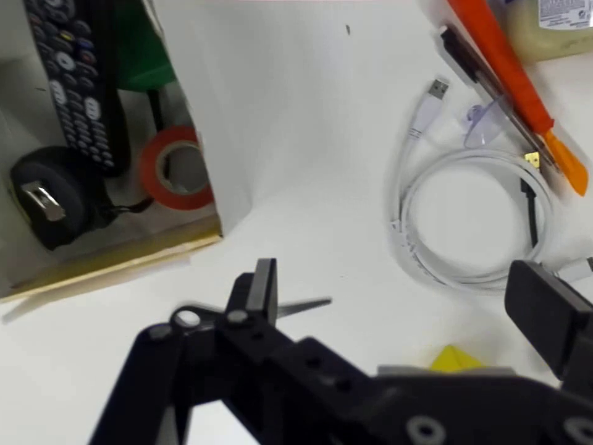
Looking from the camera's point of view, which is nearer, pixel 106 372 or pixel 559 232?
pixel 559 232

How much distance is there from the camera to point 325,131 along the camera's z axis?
344 millimetres

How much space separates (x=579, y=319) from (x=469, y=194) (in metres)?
0.244

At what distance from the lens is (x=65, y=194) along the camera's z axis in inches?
12.57

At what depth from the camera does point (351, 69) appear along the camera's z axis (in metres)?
0.331

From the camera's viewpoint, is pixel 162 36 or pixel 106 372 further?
pixel 106 372

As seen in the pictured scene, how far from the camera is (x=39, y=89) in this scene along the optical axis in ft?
1.157

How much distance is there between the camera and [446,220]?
352mm

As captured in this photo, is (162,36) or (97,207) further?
(97,207)

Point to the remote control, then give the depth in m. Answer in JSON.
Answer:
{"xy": [77, 86], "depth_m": 0.268}

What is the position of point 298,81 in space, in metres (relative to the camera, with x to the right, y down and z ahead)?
(0.002, -0.112, 0.337)

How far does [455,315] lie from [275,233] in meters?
0.174

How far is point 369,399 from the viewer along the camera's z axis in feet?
0.257

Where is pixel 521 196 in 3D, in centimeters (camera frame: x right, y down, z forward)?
(18.5, -2.1, 34.3)

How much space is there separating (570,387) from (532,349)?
13.35 inches

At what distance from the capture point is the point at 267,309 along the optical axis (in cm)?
12.2

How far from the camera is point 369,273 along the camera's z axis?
368 mm

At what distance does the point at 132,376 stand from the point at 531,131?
33.7 centimetres
